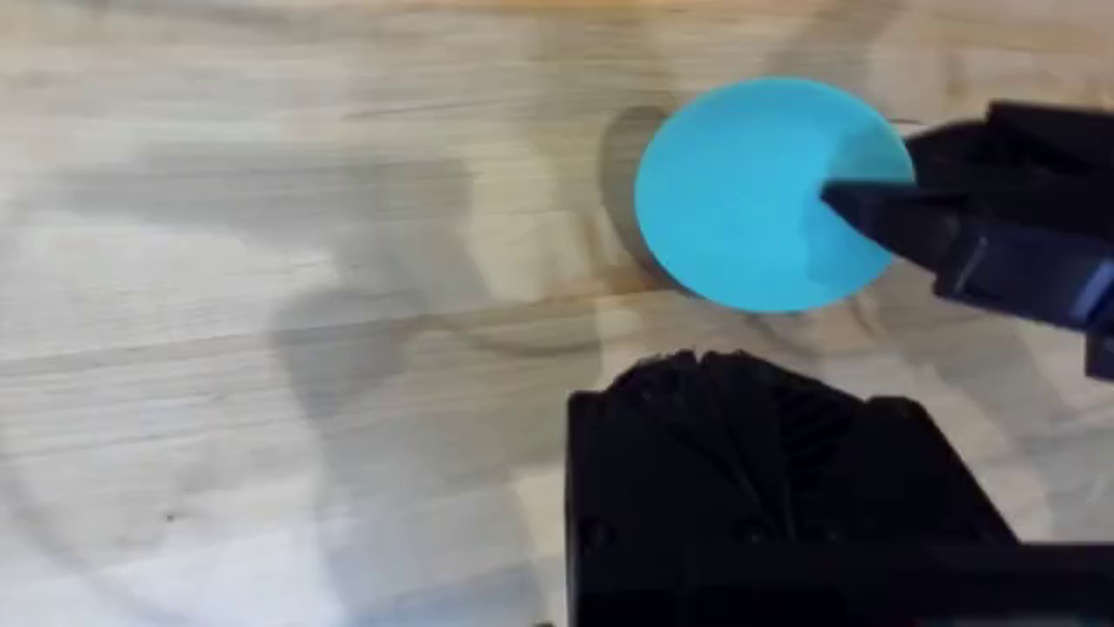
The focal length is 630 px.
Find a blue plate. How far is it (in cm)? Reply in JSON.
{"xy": [744, 234], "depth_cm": 27.9}
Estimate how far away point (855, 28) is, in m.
0.38
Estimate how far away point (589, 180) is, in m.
0.33
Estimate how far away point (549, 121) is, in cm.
31.4
